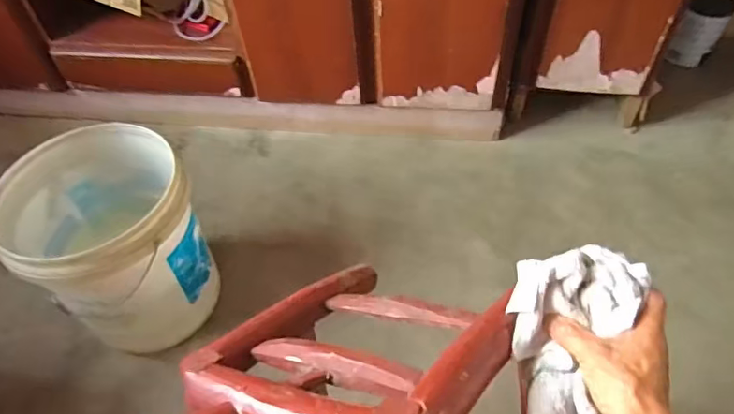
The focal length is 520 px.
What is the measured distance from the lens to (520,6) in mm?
994

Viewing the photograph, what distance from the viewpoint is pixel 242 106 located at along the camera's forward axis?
127.3 centimetres

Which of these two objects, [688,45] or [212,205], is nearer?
[212,205]

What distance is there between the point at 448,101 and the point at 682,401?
0.717 meters

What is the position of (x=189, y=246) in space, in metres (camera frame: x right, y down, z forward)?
(-0.302, 0.067, 0.894)

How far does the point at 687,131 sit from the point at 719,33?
30.3 centimetres

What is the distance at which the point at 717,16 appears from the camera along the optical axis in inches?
51.43

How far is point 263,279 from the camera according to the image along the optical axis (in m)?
1.070

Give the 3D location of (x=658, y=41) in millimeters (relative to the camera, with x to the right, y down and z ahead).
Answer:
(581, -330, 1034)

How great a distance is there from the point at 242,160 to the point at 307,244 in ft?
1.193

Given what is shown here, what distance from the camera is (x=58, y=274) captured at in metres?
0.770

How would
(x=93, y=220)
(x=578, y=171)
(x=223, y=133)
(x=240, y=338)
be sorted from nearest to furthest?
1. (x=240, y=338)
2. (x=93, y=220)
3. (x=578, y=171)
4. (x=223, y=133)

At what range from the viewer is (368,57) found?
1.110 m

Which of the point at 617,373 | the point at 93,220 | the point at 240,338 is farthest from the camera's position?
the point at 93,220

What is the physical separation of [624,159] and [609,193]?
116 millimetres

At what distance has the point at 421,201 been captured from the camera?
118.1 cm

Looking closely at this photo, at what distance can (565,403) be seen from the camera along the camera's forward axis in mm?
451

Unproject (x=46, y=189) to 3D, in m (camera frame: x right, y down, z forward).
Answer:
(-0.542, -0.030, 0.885)

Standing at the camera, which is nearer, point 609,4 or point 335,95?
point 609,4

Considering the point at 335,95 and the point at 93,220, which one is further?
the point at 335,95

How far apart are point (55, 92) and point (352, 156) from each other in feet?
2.489

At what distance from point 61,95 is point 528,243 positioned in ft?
3.875

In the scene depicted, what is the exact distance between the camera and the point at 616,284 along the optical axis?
477mm
